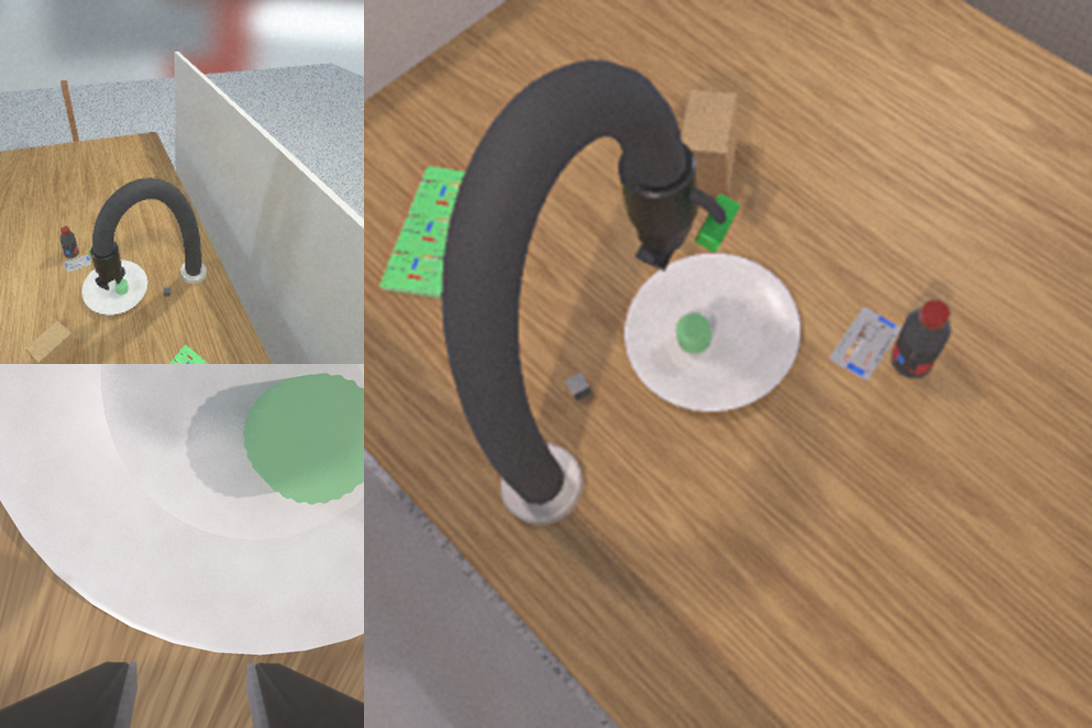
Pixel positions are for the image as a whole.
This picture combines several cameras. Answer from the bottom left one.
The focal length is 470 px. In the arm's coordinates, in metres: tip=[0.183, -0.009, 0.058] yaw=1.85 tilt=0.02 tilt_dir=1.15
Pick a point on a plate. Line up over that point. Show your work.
Plate: at (203, 518)
Spot straight below the gripper: (188, 545)
Offset right in the image ~ 0.005 m
Offset up in the image ~ 0.011 m
Image right, in the arm's axes = (cos(yaw), sin(yaw)) = (cos(1.85), sin(1.85)) = (-0.276, 0.961)
Image up, in the arm's axes = (-sin(yaw), cos(yaw)) = (-0.961, -0.276)
Move = offset right * image right + offset up * image up = 0.005 * (-0.276, 0.961) + 0.011 * (-0.961, -0.276) = (-0.012, 0.002) m
New position = tip + move = (0.183, -0.009) + (-0.012, 0.002) = (0.171, -0.007) m
Distance to move = sqrt((-0.012)**2 + 0.002**2) = 0.012 m
Lined up already (within 0.02 m)? 0.012 < 0.02, so yes
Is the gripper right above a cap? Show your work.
Cap: at (313, 437)
Spot straight below the gripper: (188, 545)
Offset right in the image ~ 0.040 m
Offset up in the image ~ 0.046 m
Image right, in the arm's axes = (cos(yaw), sin(yaw)) = (cos(1.85), sin(1.85)) = (-0.276, 0.961)
Image up, in the arm's axes = (-sin(yaw), cos(yaw)) = (-0.961, -0.276)
Move = offset right * image right + offset up * image up = 0.040 * (-0.276, 0.961) + 0.046 * (-0.961, -0.276) = (-0.055, 0.026) m
New position = tip + move = (0.183, -0.009) + (-0.055, 0.026) = (0.128, 0.017) m
Distance to move = sqrt((-0.055)**2 + 0.026**2) = 0.061 m
Lined up (within 0.02 m)? 0.061 >= 0.02, so no
